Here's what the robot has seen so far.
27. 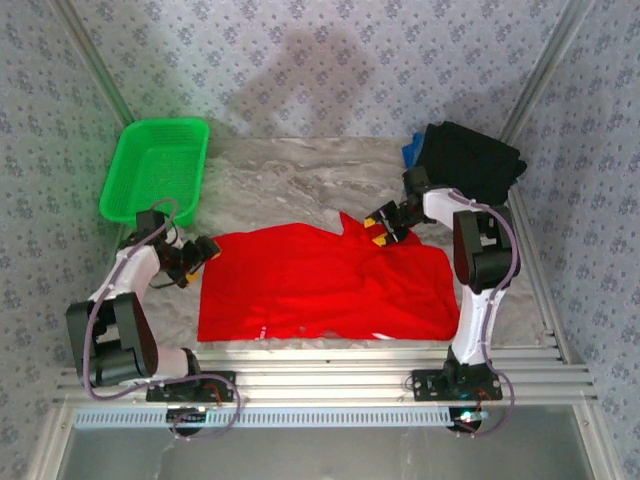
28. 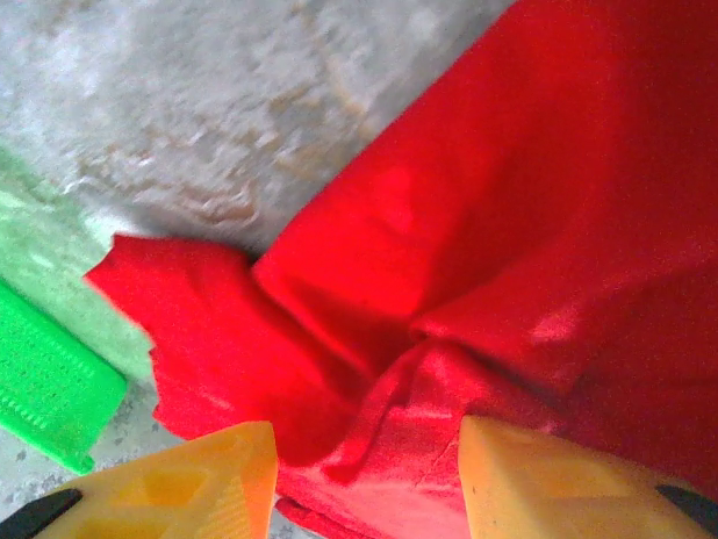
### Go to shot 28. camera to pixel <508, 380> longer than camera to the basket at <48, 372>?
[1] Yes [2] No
2

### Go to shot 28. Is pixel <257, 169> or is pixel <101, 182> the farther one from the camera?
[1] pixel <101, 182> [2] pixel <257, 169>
1

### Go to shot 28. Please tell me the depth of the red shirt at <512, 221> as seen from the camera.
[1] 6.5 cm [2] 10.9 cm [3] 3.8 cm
1

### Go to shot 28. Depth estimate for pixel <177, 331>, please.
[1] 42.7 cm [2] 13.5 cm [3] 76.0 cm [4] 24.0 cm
2

